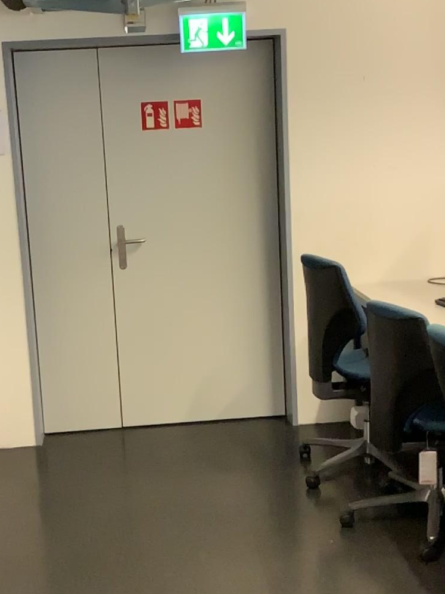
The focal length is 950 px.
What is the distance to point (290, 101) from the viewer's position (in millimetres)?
4727

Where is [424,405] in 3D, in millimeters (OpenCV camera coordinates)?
(737, 397, 3513)

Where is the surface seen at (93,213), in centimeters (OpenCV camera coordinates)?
(-67, -43, 490)

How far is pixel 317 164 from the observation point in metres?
4.81

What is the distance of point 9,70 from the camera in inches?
183

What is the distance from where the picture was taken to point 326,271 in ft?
13.5

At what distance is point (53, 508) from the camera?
4.02 metres

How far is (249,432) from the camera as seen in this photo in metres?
4.96

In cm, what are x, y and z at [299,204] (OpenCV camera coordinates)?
(39, -47, 482)

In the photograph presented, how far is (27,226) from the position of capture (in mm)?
4805

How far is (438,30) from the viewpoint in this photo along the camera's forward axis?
4739 millimetres

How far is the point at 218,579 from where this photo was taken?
11.0 ft
